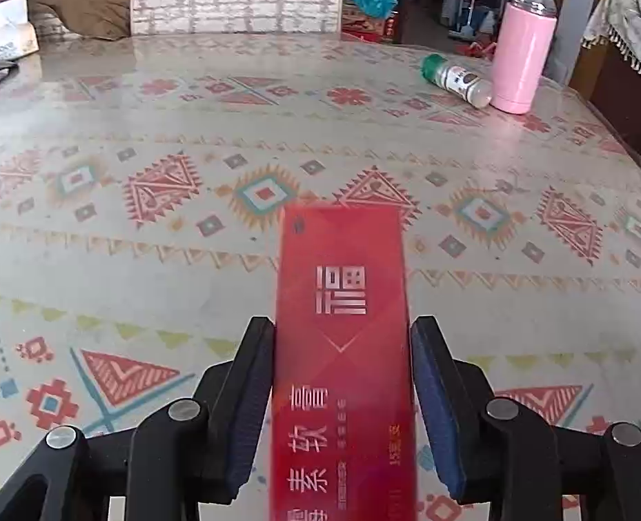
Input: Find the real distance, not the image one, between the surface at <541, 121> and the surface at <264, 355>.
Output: My estimate is 54.8 cm.
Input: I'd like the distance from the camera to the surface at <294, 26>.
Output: Its depth is about 71.1 cm.
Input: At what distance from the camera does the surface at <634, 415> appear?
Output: I'd say 21.2 cm.
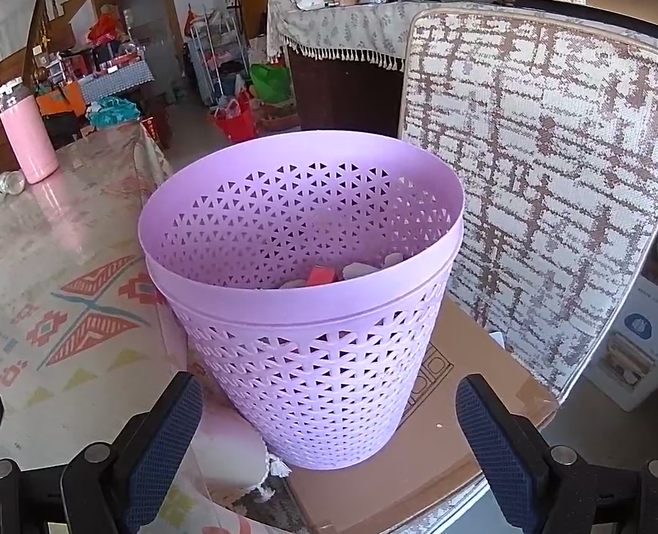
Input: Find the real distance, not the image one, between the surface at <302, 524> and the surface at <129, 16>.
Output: My estimate is 551.7 cm.
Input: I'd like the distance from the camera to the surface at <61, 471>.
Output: Its depth is about 6.0 cm.
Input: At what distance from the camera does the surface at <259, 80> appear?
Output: I'd say 273.3 cm.
